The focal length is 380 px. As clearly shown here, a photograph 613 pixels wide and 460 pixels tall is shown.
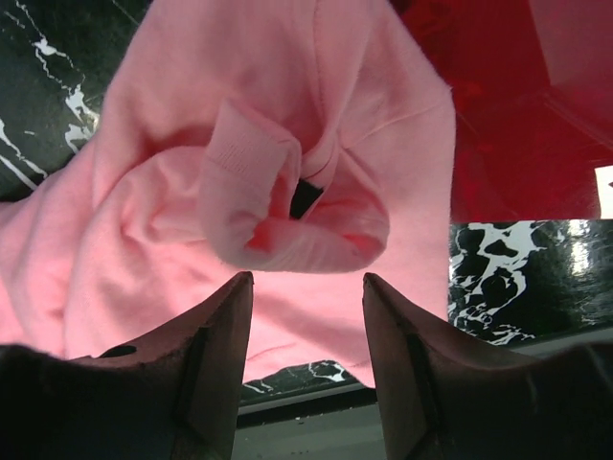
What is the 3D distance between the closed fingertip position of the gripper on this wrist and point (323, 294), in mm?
62

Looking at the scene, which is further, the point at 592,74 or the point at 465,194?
the point at 465,194

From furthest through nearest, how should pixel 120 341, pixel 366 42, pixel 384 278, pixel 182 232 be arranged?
1. pixel 384 278
2. pixel 120 341
3. pixel 182 232
4. pixel 366 42

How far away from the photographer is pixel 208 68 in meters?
0.121

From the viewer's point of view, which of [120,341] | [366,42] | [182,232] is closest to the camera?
[366,42]

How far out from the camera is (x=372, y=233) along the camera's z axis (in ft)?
0.491

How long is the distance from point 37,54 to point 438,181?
0.157 metres

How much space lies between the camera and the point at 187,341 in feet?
0.271

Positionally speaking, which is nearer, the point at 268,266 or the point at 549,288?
the point at 268,266

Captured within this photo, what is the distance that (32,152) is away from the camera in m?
0.160

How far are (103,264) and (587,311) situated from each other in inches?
10.11

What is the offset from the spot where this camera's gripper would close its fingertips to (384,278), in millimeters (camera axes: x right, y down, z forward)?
(38, 2, 36)

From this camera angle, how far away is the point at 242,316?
0.128 metres

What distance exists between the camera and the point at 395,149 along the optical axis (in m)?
0.144

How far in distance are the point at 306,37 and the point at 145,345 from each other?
10.2 cm

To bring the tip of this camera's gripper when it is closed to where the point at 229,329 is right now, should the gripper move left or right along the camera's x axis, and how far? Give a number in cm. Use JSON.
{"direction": "left", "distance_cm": 2.2}

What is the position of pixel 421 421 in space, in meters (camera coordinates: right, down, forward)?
(0.022, 0.037, 0.074)

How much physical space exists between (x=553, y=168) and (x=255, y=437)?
12.92 inches

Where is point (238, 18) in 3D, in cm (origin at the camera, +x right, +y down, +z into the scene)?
(-2.3, -6.7, 11.6)

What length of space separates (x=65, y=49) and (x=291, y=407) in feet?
0.942

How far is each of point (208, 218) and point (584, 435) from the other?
0.104 m

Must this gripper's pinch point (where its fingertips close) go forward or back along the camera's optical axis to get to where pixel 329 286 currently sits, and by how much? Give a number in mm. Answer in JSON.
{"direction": "forward", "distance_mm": 55}

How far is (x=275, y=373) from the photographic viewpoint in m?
0.274

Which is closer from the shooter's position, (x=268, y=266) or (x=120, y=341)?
(x=268, y=266)

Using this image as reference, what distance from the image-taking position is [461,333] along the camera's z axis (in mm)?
88

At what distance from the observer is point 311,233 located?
0.131 m

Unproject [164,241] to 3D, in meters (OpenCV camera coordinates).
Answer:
(-0.056, 0.003, 0.143)
